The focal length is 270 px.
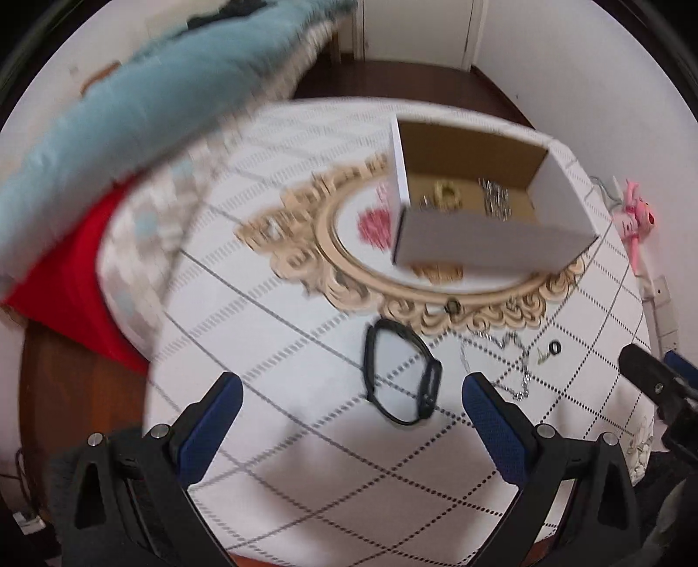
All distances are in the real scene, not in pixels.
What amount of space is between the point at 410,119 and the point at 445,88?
5.265 ft

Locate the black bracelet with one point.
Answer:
(403,377)

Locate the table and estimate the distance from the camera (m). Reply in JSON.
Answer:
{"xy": [279, 457], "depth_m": 0.158}

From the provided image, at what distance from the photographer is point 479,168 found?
0.237 metres

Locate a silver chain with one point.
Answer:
[495,201]

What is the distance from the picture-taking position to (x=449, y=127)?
0.200 m

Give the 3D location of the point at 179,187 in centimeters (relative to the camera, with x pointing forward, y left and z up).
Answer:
(24.8, 20.1, 12.7)

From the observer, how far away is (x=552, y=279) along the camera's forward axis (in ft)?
0.682

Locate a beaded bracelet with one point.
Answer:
(446, 194)

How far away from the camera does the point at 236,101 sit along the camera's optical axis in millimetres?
313

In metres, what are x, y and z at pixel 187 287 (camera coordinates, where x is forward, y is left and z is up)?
(0.211, 0.149, 0.008)

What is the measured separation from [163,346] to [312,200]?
7.64 inches

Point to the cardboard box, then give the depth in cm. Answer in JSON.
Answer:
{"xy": [488, 251], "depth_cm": 18.8}

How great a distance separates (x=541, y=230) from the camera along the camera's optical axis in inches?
6.06

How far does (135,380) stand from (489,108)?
2039 millimetres

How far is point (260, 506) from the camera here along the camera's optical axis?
0.141 metres

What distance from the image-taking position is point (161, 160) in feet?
0.808

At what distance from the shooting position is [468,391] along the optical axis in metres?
0.097

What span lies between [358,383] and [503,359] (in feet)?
0.376

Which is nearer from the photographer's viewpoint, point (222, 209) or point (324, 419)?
point (324, 419)

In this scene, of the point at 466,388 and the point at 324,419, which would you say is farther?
the point at 324,419

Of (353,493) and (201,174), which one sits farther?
(201,174)
